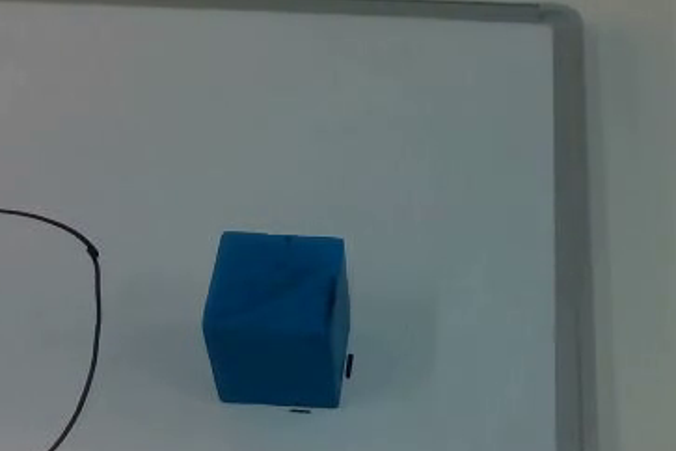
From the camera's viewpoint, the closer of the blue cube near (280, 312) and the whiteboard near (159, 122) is the blue cube.
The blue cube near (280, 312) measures 6 centimeters across.
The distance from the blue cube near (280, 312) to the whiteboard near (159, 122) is 19 centimeters.
